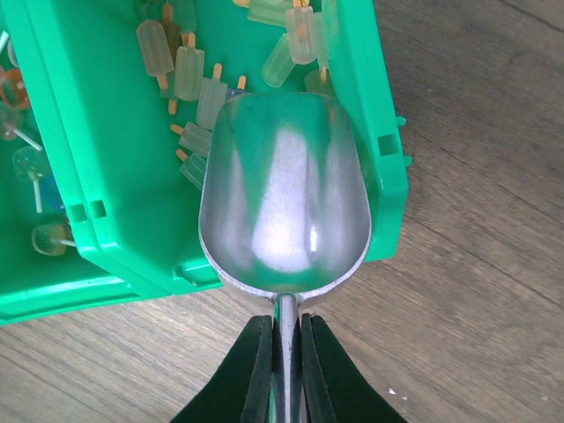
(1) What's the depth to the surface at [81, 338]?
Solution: It's about 24.3 centimeters away.
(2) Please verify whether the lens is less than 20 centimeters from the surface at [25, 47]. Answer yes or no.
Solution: yes
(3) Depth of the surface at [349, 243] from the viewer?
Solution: Around 10.6 centimeters.
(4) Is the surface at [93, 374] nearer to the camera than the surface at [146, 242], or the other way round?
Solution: Should be the surface at [146, 242].
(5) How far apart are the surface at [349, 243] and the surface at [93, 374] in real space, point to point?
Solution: It comes to 23.7 centimeters.
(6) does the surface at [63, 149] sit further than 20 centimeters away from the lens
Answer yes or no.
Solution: no
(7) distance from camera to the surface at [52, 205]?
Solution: The surface at [52, 205] sits about 21.6 centimeters away.
